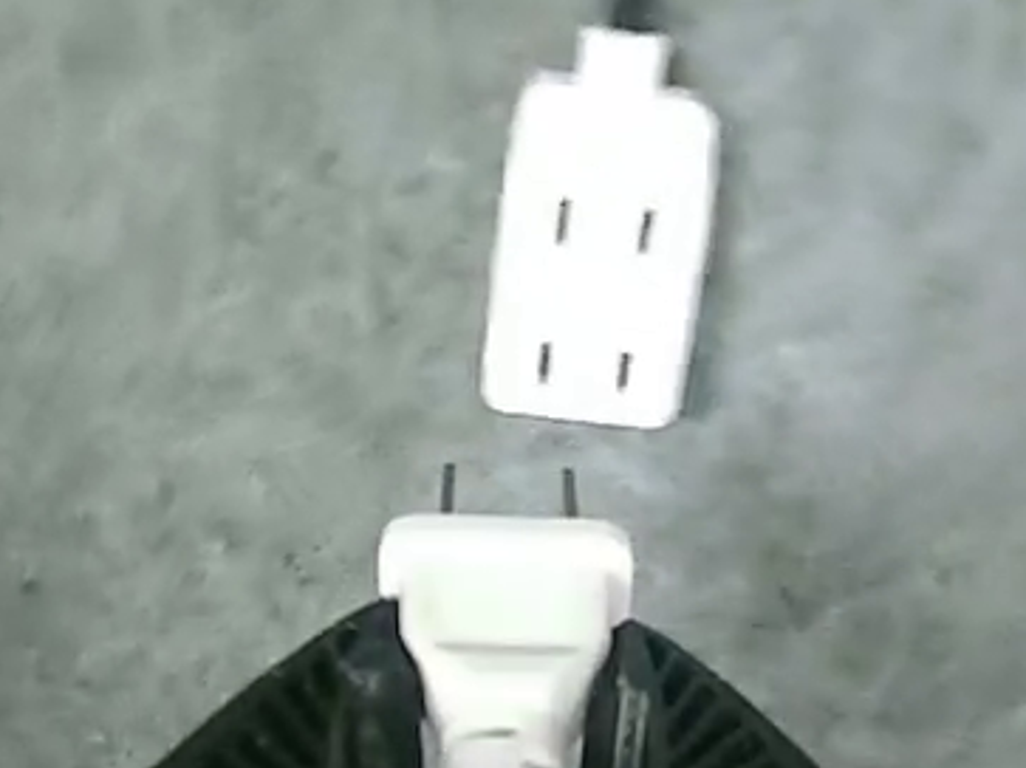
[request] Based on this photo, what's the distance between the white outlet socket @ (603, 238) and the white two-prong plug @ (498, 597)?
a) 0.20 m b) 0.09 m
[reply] b
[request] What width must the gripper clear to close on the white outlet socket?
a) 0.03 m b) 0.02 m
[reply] a
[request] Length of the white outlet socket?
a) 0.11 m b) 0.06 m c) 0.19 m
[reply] b
